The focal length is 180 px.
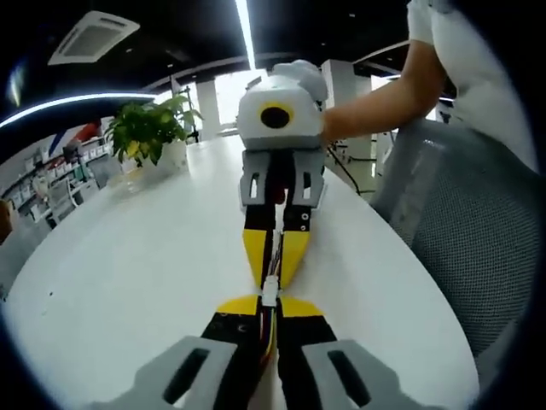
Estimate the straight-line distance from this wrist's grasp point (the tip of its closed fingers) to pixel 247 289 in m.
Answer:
0.050

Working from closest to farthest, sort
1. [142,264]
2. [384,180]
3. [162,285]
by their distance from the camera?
1. [162,285]
2. [142,264]
3. [384,180]

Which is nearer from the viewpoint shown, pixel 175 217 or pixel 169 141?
pixel 175 217

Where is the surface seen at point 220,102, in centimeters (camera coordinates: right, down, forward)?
(-157.3, -345.4, 473.0)

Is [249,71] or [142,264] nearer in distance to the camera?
[142,264]

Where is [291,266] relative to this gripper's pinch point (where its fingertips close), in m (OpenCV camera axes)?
(0.019, -0.009, 0.014)

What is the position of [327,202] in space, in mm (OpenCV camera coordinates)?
(95, -17, 294)

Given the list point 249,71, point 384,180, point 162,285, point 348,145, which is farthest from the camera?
point 249,71

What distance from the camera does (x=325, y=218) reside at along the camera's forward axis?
0.256 meters

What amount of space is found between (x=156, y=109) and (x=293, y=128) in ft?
1.942

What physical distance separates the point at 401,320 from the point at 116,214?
1.976 ft

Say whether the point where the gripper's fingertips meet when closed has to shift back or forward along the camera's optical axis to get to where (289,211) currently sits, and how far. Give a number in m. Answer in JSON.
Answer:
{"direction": "forward", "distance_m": 0.028}

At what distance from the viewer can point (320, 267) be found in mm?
178

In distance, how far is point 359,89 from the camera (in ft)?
12.881

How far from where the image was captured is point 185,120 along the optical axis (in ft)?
1.849

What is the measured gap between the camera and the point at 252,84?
248.8cm

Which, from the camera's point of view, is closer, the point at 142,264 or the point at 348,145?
the point at 142,264

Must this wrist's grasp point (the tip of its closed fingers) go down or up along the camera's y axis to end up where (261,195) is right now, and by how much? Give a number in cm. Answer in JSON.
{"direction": "up", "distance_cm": 6.6}

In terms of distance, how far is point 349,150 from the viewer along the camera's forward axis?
347.0cm

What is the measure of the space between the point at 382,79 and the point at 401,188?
6776 millimetres

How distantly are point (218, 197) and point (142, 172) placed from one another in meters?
0.392

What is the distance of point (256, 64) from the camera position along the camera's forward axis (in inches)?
161.71

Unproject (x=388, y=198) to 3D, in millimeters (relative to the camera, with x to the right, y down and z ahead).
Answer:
(190, -24, 245)

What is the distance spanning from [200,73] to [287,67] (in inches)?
249.80

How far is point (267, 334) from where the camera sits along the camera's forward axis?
0.316 feet

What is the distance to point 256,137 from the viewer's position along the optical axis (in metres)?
0.156

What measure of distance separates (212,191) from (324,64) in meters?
5.680
